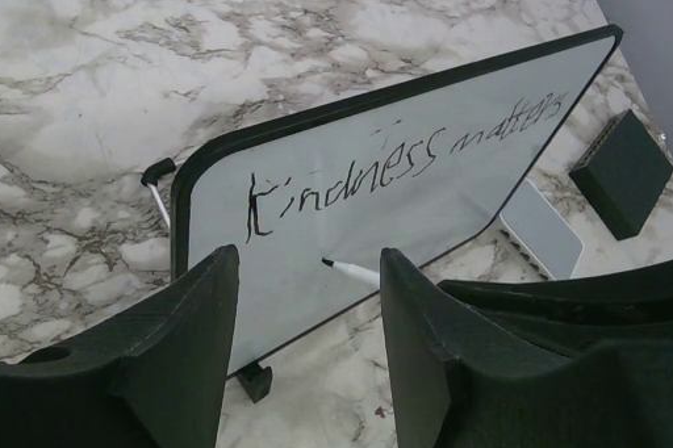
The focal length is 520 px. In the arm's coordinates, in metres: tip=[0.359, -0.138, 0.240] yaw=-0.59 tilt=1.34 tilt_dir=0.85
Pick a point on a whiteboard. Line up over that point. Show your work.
Whiteboard: pixel (408, 167)
Where the gripper would land: (161, 353)
Error right in the image: about 0.084 m
Error up in the image: about 0.078 m
Image right, in the arm's axes = (cos(yaw), sin(yaw)) = (cos(-0.59), sin(-0.59)) = (0.831, -0.556)
Image up, in the arm's axes = (-sin(yaw), cos(yaw)) = (0.556, 0.831)
Move = error right * image right + error up * image up = 0.084 * (0.831, -0.556) + 0.078 * (0.556, 0.831) = (0.113, 0.018) m
Target = tip + move = (0.359, -0.138) + (0.113, 0.018) = (0.472, -0.120) m
Distance to move = sqrt(0.113^2 + 0.018^2) = 0.114 m
Lined up to begin with (within 0.02 m)? 0.114 >= 0.02, so no
